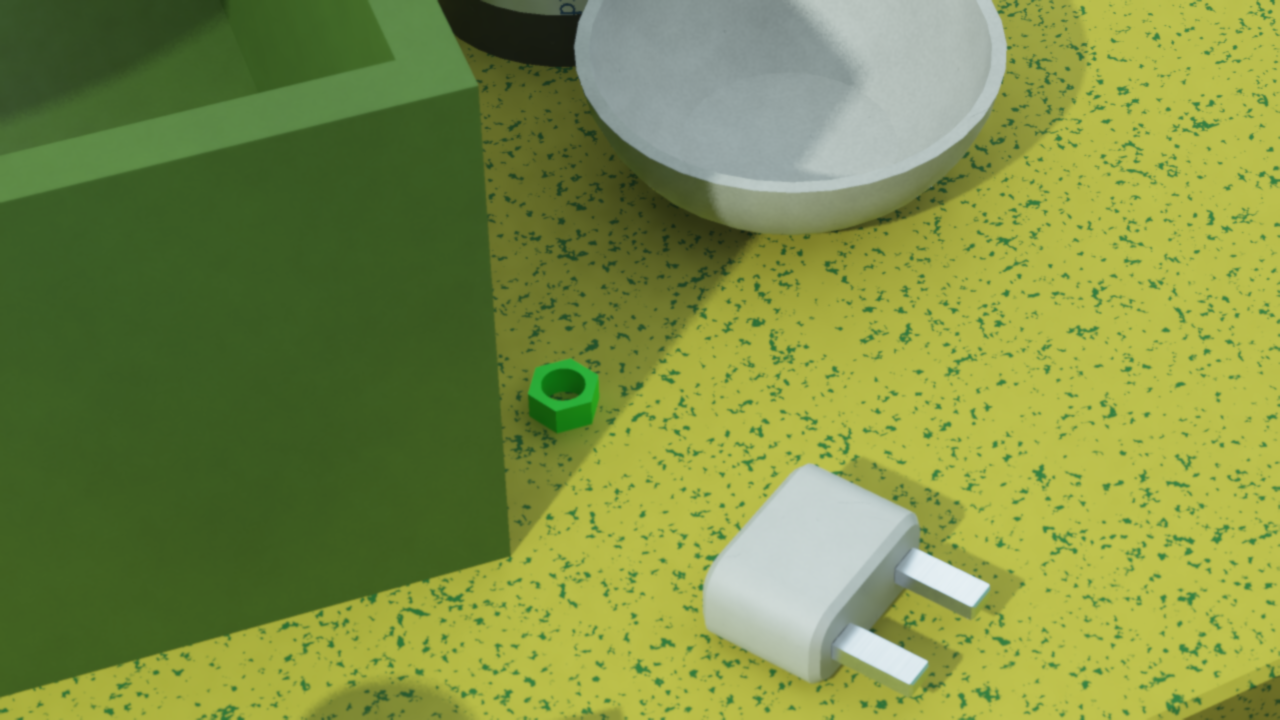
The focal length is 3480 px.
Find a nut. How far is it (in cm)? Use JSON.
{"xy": [563, 381], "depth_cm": 69.6}
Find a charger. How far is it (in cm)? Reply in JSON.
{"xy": [829, 581], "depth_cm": 63.7}
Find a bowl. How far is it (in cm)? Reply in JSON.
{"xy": [790, 101], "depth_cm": 75.3}
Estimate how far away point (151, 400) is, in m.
0.607
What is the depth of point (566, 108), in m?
0.758
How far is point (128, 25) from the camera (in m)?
0.776
